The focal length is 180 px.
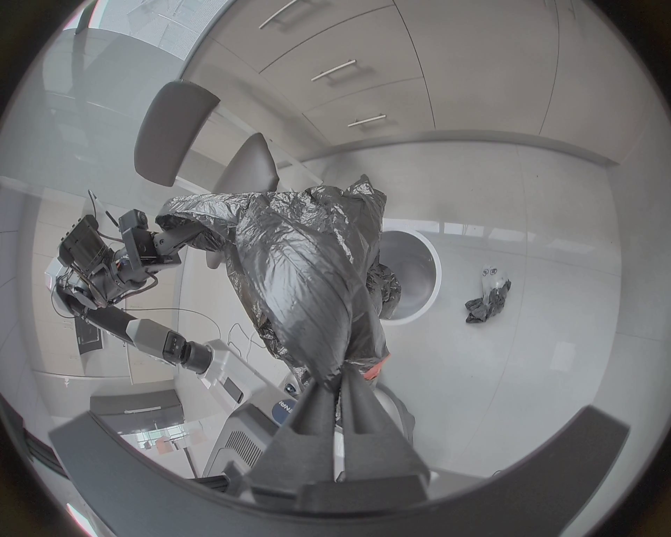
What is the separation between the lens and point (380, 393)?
409 mm

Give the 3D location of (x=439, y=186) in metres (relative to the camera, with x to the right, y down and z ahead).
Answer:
(0.389, -0.307, 0.582)

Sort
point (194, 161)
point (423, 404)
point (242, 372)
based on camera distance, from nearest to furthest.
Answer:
point (242, 372), point (423, 404), point (194, 161)

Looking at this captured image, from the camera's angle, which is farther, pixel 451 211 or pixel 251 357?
pixel 251 357

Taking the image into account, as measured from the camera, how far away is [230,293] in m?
1.260

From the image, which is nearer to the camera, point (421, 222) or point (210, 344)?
point (210, 344)

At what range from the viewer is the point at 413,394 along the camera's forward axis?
523 millimetres

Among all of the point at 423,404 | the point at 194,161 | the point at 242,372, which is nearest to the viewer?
the point at 242,372

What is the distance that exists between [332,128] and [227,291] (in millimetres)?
1307

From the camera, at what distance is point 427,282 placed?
549 mm

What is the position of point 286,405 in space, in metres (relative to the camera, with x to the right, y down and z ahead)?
(-0.096, 0.266, 0.292)

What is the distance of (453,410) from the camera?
1.457 ft

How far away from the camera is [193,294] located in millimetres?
1753

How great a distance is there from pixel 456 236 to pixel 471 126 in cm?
38.9

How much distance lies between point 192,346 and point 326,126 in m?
0.896

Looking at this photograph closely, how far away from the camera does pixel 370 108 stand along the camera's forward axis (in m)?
0.486

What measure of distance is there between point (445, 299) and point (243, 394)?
0.644 meters

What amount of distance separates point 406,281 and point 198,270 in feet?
6.960

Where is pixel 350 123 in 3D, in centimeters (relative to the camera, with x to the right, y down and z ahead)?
(5.8, -55.9, 57.9)

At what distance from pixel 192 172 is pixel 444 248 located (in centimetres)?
139.4

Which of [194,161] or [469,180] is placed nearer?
[469,180]

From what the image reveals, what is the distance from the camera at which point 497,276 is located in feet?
1.325

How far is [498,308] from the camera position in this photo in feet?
1.276
